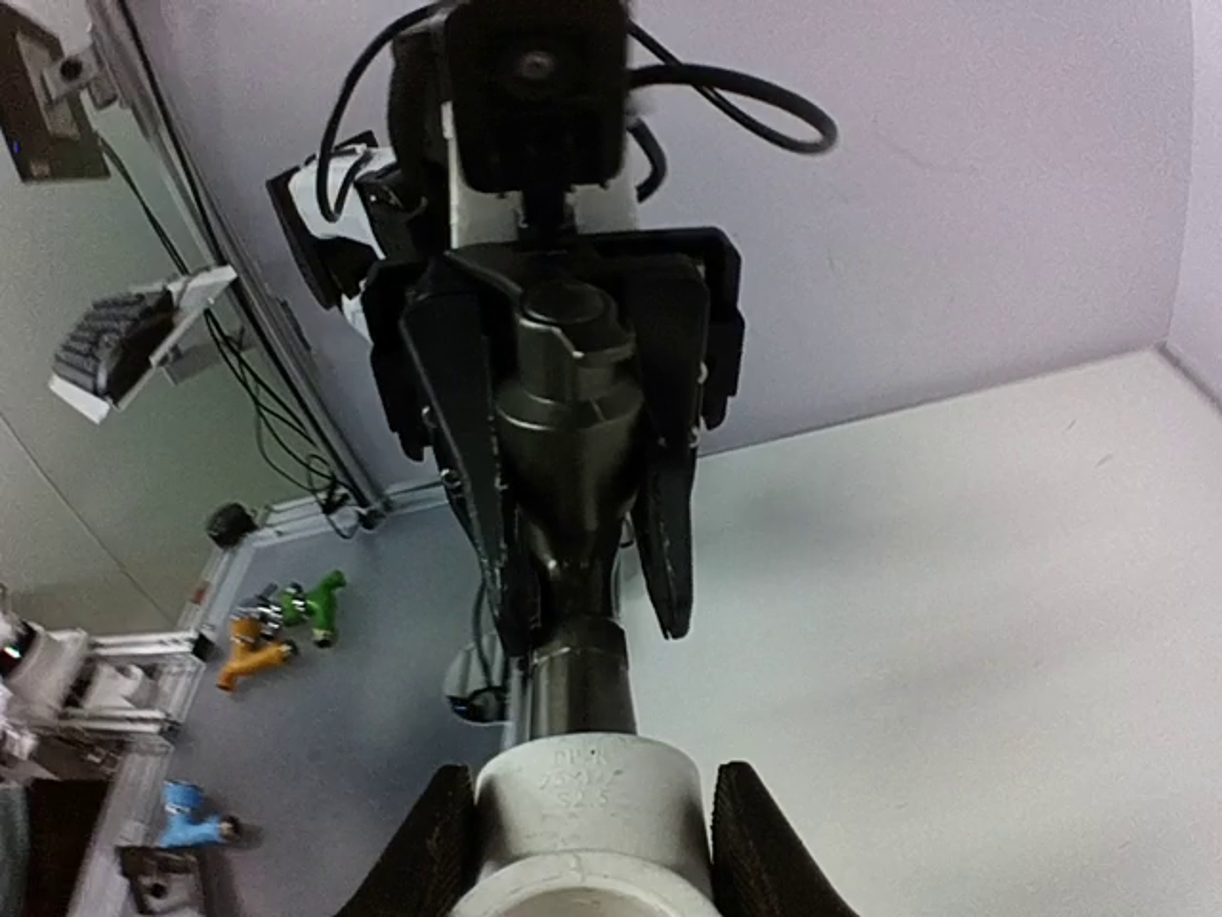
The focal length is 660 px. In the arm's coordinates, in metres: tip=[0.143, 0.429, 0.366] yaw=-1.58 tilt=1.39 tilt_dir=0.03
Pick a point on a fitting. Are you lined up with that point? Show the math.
Fitting: pixel (583, 812)
Going straight down, the gripper lands at: (611, 789)
Error right in the image ≈ -0.001 m
Error up in the image ≈ -0.009 m
Image right, in the arm's axes = (cos(yaw), sin(yaw)) = (cos(-1.58), sin(-1.58)) = (-0.009, -1.000)
Image up, in the arm's axes = (-sin(yaw), cos(yaw)) = (1.000, -0.009)
Move = error right · image right + error up · image up = -0.001 · (-0.009, -1.000) + (-0.009) · (1.000, -0.009) = (-0.009, 0.001) m
Goal = tip + move = (0.143, 0.429) + (-0.009, 0.001) = (0.134, 0.430) m
Length of the move = √((-0.009)² + 0.001²) = 0.009 m
Lined up (within 0.02 m)? 0.009 < 0.02, so yes
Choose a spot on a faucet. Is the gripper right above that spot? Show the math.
Faucet: pixel (573, 430)
Going straight down, the gripper lands at: (611, 789)
Error right in the image ≈ 0.001 m
Error up in the image ≈ 0.052 m
Image right, in the arm's axes = (cos(yaw), sin(yaw)) = (cos(-1.58), sin(-1.58)) = (-0.009, -1.000)
Image up, in the arm's axes = (-sin(yaw), cos(yaw)) = (1.000, -0.009)
Move = error right · image right + error up · image up = 0.001 · (-0.009, -1.000) + 0.052 · (1.000, -0.009) = (0.052, -0.001) m
Goal = tip + move = (0.143, 0.429) + (0.052, -0.001) = (0.195, 0.428) m
Length of the move = √(0.052² + (-0.001)²) = 0.052 m
Lined up (within 0.02 m)? 0.052 ≥ 0.02, so no
